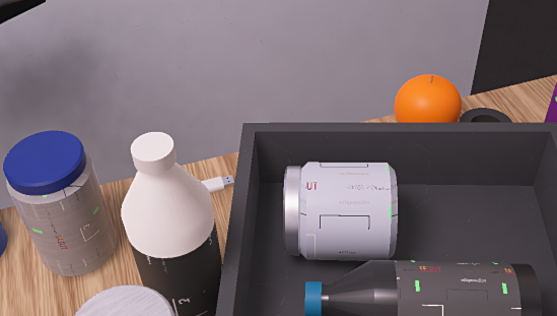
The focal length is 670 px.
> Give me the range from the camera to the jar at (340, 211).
56.9 centimetres
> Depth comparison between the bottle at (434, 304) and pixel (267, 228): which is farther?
pixel (267, 228)
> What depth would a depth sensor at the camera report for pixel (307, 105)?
117.4 centimetres
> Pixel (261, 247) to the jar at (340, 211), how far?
10.8 centimetres
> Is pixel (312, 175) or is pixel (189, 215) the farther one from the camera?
pixel (312, 175)
